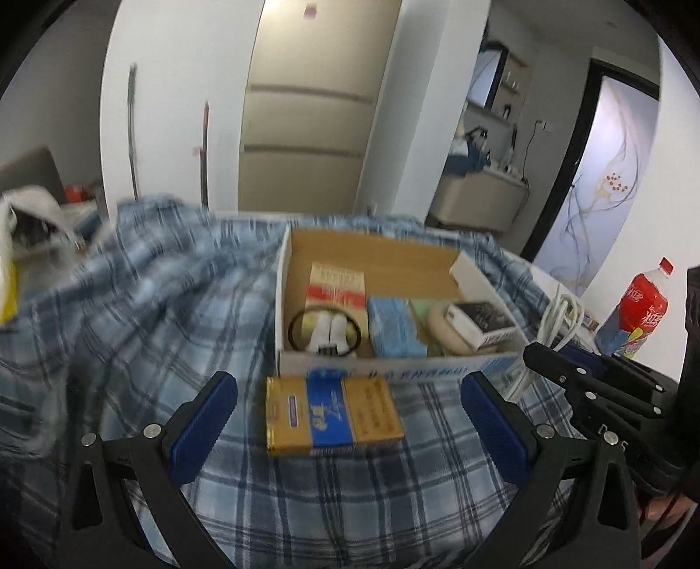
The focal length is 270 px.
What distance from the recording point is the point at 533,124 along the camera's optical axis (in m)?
1.42

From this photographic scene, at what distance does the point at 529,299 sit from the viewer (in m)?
0.32

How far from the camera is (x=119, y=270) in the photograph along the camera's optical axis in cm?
20.7

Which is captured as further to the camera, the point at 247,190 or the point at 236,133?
the point at 236,133

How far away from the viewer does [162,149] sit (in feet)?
3.45

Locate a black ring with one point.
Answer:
(325, 332)

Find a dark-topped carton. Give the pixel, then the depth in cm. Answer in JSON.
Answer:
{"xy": [479, 317], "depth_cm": 21.9}

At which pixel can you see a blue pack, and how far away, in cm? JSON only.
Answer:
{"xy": [393, 326], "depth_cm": 22.6}

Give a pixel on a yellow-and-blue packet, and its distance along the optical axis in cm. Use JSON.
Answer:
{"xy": [332, 414], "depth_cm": 15.9}

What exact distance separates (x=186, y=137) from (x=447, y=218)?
1.58m

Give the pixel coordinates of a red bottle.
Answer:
(638, 306)

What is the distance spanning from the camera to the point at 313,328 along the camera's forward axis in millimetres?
208

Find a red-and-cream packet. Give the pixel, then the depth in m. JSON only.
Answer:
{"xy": [334, 285], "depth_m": 0.256}

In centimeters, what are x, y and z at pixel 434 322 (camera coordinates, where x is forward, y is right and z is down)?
(24.6, 8.0, 2.6)

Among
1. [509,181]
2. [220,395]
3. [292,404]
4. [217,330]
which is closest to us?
[220,395]

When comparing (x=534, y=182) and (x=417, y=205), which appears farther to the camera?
(x=534, y=182)

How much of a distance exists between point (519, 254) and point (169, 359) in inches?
89.25

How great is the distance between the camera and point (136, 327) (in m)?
0.17

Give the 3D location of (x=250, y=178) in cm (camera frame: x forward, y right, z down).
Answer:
(94.5, -39.6, -46.4)

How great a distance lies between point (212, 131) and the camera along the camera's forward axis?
1113mm

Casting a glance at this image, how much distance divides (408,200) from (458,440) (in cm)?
133.9

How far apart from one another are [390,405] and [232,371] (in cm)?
12.0

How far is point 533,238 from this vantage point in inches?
66.91
